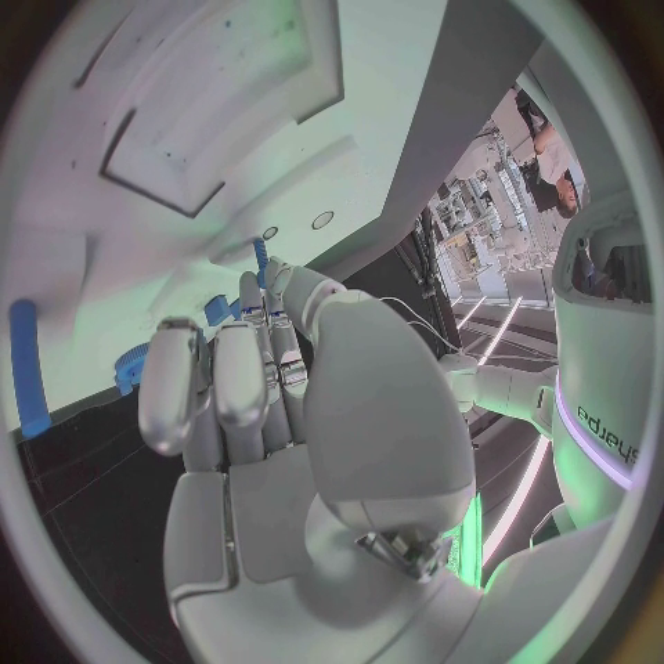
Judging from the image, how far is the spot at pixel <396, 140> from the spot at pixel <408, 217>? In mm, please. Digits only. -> 284
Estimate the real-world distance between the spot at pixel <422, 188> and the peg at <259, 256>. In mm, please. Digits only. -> 256
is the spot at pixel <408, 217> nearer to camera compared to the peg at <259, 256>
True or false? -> false
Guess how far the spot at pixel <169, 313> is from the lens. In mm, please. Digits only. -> 127
